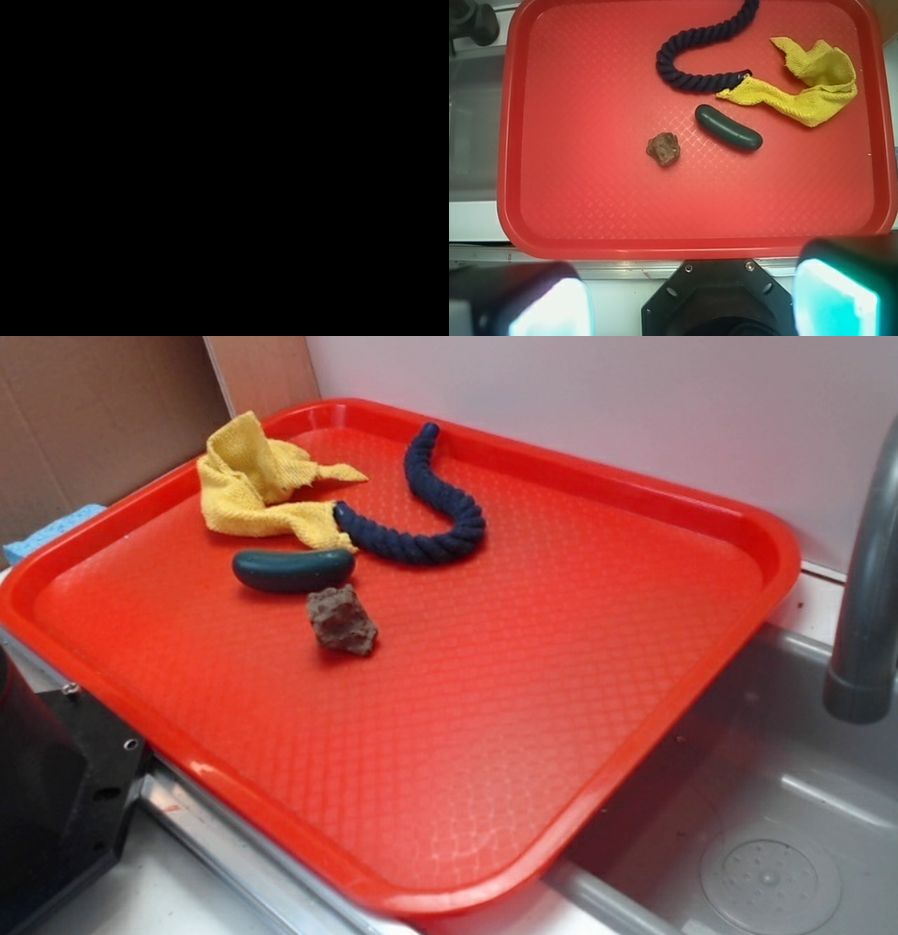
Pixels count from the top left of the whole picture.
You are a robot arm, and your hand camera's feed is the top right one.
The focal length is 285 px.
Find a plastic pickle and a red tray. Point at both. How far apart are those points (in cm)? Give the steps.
Plastic pickle: pixel (727, 128), depth ≈ 27.4 cm
Red tray: pixel (564, 220), depth ≈ 28.7 cm
Gap in the image plane ≈ 19.0 cm
Depth gap = 28.7 − 27.4 = 1.3 cm
Distance = √(gap in the image plane² + depth gap²) = √(19.0² + 1.3²) = 19.0 cm
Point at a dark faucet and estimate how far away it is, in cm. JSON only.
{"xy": [465, 17], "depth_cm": 27.5}
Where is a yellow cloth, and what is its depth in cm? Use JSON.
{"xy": [812, 108], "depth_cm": 26.7}
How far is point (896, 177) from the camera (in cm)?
28.4
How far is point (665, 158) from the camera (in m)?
0.26
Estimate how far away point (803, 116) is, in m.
0.27
